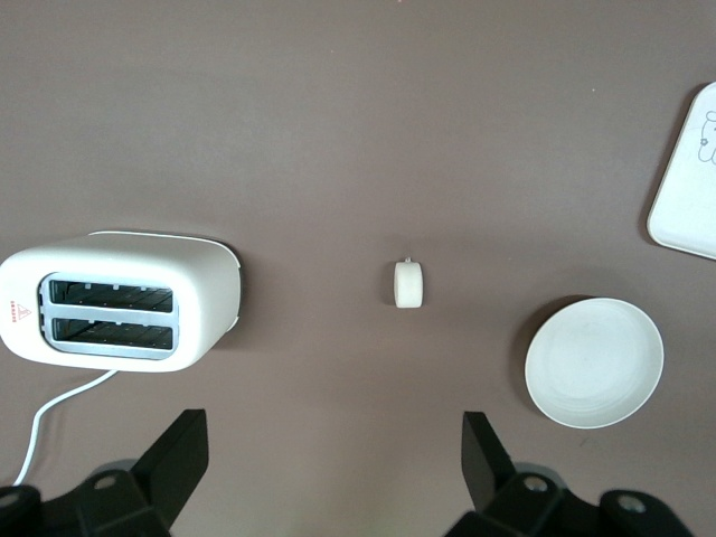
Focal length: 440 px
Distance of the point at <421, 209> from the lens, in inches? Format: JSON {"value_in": 23.4}
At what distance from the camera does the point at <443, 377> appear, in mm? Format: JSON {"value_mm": 640}
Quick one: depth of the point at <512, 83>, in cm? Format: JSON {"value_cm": 56.6}
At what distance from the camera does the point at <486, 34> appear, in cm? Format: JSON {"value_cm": 55.5}
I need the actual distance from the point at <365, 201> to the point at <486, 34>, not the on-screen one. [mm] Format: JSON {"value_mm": 265}
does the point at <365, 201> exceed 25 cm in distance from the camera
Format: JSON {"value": true}
